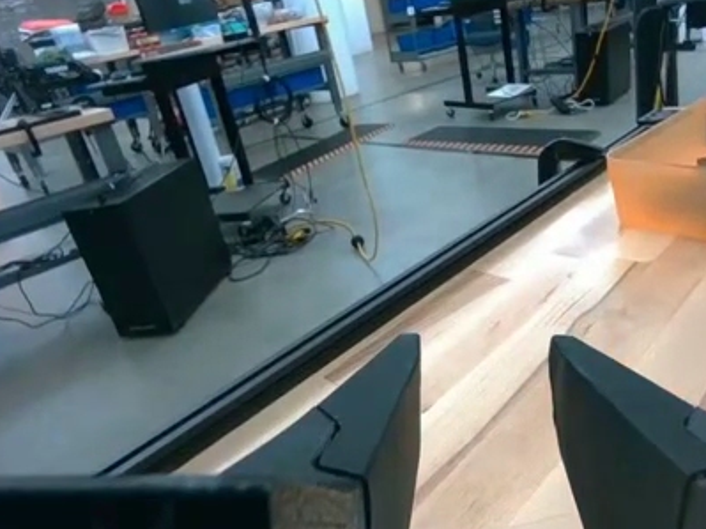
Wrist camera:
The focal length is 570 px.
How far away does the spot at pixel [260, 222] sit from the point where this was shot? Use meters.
3.322 m

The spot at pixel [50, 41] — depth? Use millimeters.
4954 mm

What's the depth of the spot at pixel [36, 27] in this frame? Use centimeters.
488.5 cm

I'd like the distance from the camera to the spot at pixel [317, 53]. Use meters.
5.136 m

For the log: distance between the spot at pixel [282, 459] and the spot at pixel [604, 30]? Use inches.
189.3 in

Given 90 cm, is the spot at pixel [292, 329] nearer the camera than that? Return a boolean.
False

